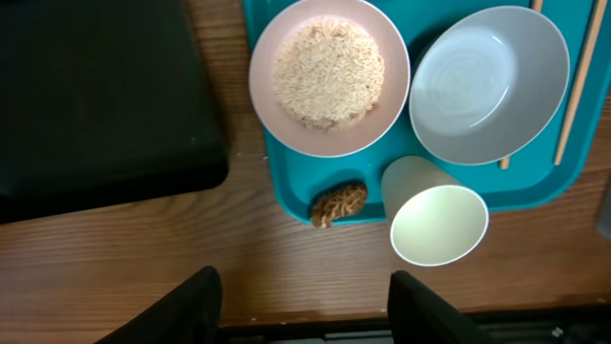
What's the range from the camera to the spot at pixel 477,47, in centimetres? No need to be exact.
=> 26 centimetres
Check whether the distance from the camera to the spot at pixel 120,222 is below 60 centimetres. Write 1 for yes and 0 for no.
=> 1
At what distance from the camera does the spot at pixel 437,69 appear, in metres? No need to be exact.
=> 0.27 metres
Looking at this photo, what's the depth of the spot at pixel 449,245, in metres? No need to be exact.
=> 0.26 metres
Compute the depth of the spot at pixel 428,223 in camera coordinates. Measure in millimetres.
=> 271 millimetres
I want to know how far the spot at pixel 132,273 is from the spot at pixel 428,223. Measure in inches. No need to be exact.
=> 14 inches
